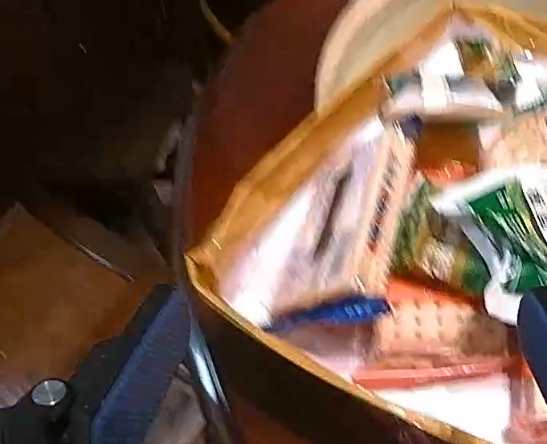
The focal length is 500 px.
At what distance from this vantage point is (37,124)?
1000 millimetres

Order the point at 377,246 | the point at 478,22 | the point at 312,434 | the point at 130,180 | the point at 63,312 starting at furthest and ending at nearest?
the point at 130,180 > the point at 63,312 > the point at 478,22 > the point at 312,434 > the point at 377,246

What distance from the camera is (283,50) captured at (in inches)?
19.09

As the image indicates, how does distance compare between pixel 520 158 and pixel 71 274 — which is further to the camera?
pixel 71 274

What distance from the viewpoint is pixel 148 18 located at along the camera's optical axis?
54.18 inches

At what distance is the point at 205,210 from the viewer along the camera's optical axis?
0.349 m

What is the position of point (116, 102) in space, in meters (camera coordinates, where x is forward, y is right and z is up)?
(1.144, -0.389, 0.278)

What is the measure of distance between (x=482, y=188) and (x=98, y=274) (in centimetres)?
61.1

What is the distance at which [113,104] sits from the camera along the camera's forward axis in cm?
113.4

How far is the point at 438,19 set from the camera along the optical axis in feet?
1.144

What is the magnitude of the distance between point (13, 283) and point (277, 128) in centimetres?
53.7

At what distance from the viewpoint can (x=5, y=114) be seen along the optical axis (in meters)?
0.903

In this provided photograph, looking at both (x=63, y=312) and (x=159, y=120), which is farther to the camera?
(x=159, y=120)

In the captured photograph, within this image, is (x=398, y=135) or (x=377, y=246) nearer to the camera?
(x=377, y=246)

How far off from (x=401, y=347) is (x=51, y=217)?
735mm

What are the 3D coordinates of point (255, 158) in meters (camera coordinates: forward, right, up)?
(0.377, -0.014, 0.048)

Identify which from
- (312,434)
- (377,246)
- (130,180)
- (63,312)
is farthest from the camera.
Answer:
(130,180)

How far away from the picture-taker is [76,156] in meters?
1.012

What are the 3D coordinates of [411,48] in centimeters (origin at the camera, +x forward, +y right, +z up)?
(33.1, 9.8, 12.4)

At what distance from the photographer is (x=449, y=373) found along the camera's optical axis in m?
0.193

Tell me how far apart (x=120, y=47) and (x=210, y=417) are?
48.66 inches

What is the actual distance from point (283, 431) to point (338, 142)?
16.8 centimetres

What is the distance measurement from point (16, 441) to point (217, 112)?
383 millimetres
